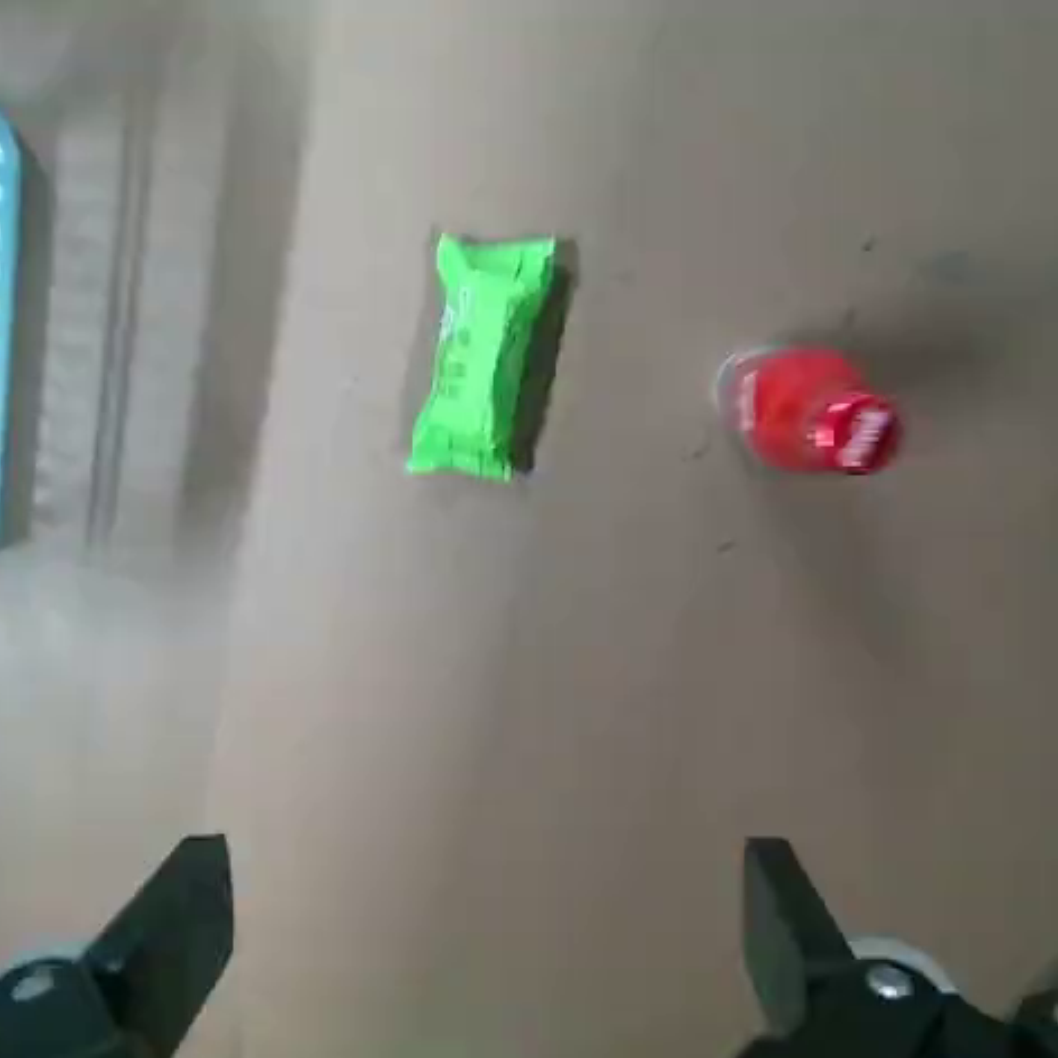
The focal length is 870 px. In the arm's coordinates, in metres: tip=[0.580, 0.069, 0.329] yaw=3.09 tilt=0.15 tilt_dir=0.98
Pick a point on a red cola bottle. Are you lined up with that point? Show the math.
Red cola bottle: at (819, 413)
Where the gripper would land: (573, 494)
Error right in the picture ≈ 0.091 m
Error up in the picture ≈ 0.061 m
Picture right, in the arm's axes = (cos(yaw), sin(yaw)) = (cos(3.09), sin(3.09)) = (-0.999, 0.052)
Picture up, in the arm's axes = (-sin(yaw), cos(yaw)) = (-0.052, -0.999)
Move = error right × picture right + error up × picture up = 0.091 × (-0.999, 0.052) + 0.061 × (-0.052, -0.999) = (-0.094, -0.056) m
Goal = tip + move = (0.580, 0.069) + (-0.094, -0.056) = (0.486, 0.013) m
Distance to move = √((-0.094)² + (-0.056)²) = 0.109 m
Lined up (within 0.02 m)? 0.109 ≥ 0.02, so no
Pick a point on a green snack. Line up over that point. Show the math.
Green snack: at (487, 353)
Where the gripper would land: (573, 494)
Error right in the picture ≈ -0.041 m
Error up in the picture ≈ 0.078 m
Picture right, in the arm's axes = (cos(yaw), sin(yaw)) = (cos(3.09), sin(3.09)) = (-0.999, 0.052)
Picture up, in the arm's axes = (-sin(yaw), cos(yaw)) = (-0.052, -0.999)
Move = error right × picture right + error up × picture up = -0.041 × (-0.999, 0.052) + 0.078 × (-0.052, -0.999) = (0.037, -0.080) m
Goal = tip + move = (0.580, 0.069) + (0.037, -0.080) = (0.617, -0.011) m
Distance to move = √(0.037² + (-0.080)²) = 0.088 m
Already lined up (within 0.02 m)? 0.088 ≥ 0.02, so no
